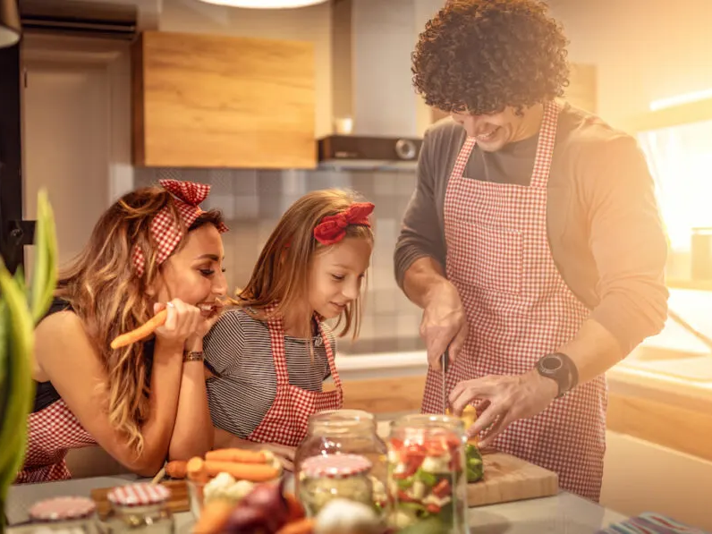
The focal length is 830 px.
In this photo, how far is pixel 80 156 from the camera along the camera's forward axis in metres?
3.34

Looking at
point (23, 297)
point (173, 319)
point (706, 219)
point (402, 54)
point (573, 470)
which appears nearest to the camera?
point (23, 297)

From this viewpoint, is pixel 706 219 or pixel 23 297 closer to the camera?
pixel 23 297

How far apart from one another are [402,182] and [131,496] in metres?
3.10

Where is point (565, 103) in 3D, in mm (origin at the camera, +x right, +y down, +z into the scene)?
(454, -355, 1805)

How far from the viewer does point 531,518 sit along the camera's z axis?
1150 millimetres

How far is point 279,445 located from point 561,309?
646 millimetres

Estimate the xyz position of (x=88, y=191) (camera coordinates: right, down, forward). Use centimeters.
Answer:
(-109, -30, 336)

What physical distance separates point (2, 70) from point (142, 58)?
5.88 ft

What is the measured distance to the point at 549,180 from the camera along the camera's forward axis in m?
1.73

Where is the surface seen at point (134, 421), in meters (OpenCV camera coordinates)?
(-0.39, 0.28, 1.47)

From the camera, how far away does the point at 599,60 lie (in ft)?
10.8

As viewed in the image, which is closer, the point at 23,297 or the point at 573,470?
the point at 23,297

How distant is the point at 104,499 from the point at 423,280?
2.94 ft

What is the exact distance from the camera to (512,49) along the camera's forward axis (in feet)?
5.37

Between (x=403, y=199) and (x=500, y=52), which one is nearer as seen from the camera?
(x=500, y=52)

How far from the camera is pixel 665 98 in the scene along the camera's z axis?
2.98m

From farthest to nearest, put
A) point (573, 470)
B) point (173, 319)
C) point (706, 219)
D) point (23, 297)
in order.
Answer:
point (706, 219) > point (573, 470) > point (173, 319) > point (23, 297)

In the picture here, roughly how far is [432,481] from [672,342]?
229 cm

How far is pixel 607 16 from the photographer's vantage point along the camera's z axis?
127 inches

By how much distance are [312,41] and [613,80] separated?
1284mm

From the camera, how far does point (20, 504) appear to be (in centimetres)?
118

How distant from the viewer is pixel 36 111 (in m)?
3.28
